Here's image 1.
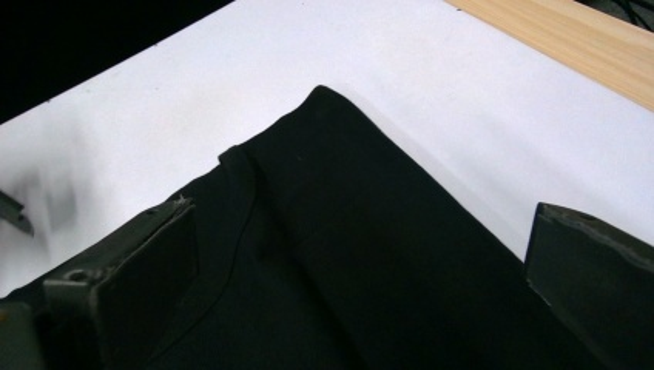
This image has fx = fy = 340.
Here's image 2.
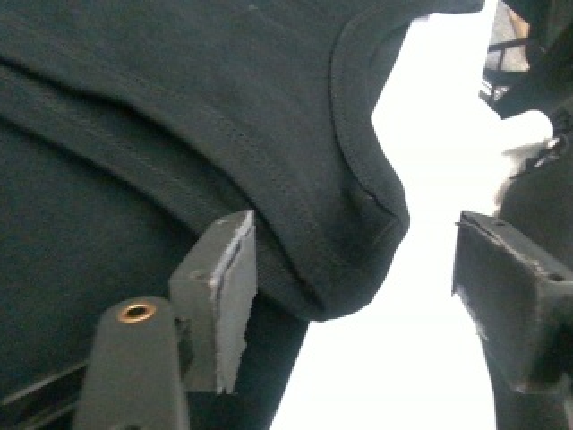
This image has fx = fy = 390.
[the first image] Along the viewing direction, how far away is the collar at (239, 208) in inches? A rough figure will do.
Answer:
The depth is 9 inches.
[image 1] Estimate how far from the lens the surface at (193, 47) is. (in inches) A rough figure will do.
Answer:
Depth: 14 inches.
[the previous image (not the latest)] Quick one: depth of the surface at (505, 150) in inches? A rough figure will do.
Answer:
The depth is 9 inches.
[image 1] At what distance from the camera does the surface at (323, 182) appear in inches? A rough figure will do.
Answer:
9 inches.
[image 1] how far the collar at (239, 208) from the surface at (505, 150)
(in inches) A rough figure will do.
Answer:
My estimate is 7 inches.
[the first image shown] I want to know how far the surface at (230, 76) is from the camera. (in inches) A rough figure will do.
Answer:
Depth: 13 inches.
